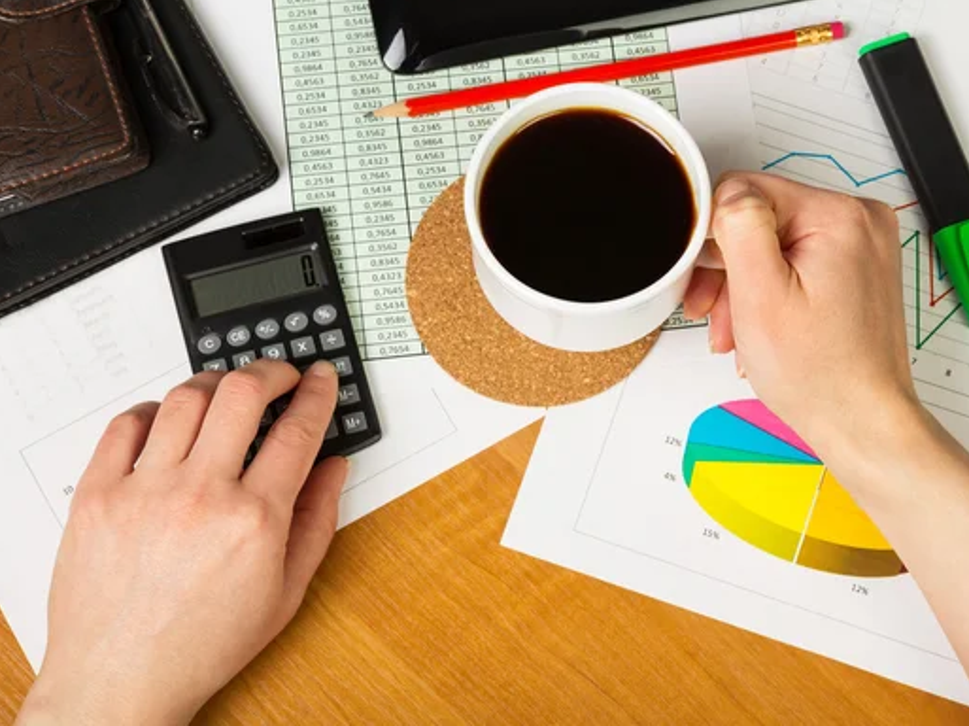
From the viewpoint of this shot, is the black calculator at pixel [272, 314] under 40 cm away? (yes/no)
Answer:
no
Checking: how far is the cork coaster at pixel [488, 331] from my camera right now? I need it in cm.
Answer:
That's 58.9 cm.
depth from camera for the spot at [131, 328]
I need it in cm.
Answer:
Approximately 59.0 cm.
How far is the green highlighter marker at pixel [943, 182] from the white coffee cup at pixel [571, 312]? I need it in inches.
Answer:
Close to 7.1 in.
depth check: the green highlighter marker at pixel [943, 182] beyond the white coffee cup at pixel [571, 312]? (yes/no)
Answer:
yes
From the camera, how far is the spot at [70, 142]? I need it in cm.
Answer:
Roughly 56.0 cm.
